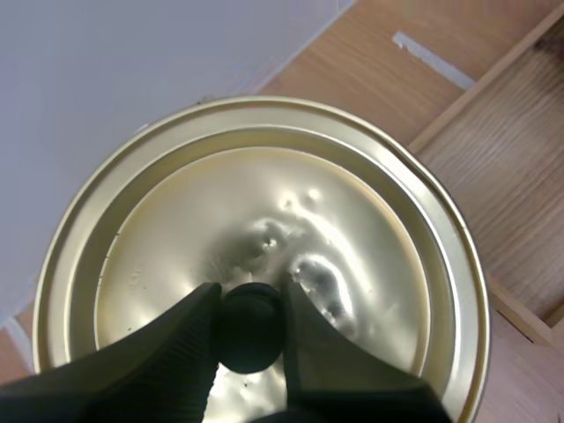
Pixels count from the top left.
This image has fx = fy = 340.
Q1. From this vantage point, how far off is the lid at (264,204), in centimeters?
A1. 14.7 cm

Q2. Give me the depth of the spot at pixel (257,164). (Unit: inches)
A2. 5.8 in

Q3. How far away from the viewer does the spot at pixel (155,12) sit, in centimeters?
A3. 26.8 cm

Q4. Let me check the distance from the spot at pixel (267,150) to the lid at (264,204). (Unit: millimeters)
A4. 23 mm

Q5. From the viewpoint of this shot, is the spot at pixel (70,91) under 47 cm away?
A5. yes

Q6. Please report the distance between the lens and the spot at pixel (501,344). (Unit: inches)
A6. 9.6 in

